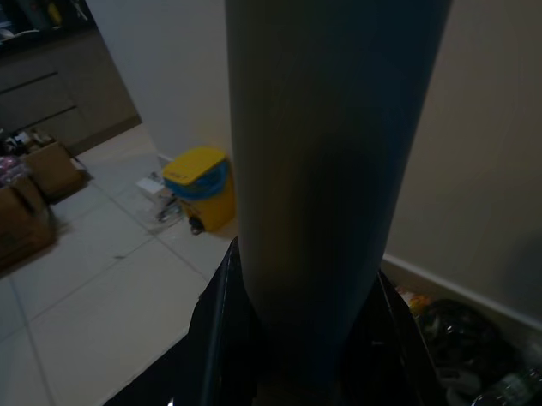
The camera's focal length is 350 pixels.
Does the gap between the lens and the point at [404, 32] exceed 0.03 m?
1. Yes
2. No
1.
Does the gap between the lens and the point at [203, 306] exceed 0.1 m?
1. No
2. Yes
1.
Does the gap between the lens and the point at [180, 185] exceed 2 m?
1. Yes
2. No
2.
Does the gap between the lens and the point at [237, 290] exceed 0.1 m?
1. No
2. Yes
1.
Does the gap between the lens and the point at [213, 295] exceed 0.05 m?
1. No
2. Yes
2.
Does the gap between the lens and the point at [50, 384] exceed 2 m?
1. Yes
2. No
2.
